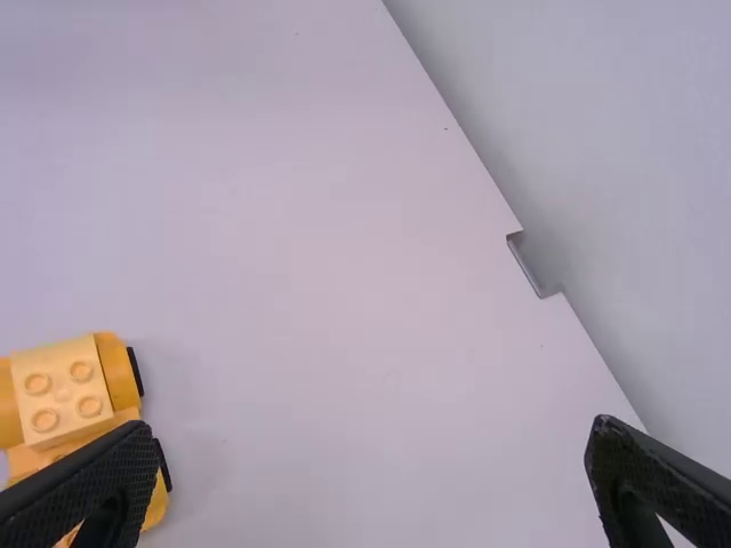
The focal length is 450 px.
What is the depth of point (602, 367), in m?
0.382
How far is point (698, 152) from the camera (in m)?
0.314
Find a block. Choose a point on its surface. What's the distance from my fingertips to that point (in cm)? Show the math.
Where the fingertips would meet: pixel (370, 443), depth ≈ 9.5 cm
Block: pixel (62, 394), depth ≈ 18.8 cm
Forward = object depth - fingertip depth = 18.8 - 9.5 = 9.3 cm
Right of the fingertips ≈ -13.0 cm
Down from the fingertips ≈ 1.4 cm
Distance = √(forward² + right² + down²) = √(9.3² + (-13.0)² + 1.4²) = 16.0 cm
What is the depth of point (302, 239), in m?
0.318
